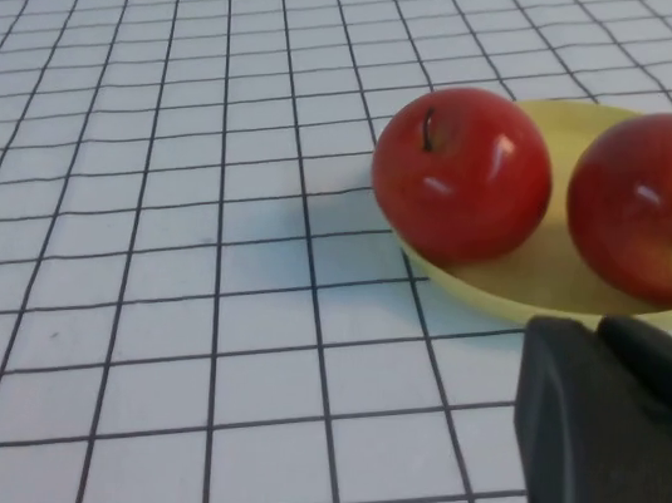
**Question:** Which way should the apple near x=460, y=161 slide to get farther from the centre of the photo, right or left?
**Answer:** right

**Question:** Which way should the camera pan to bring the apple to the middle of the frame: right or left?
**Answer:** right

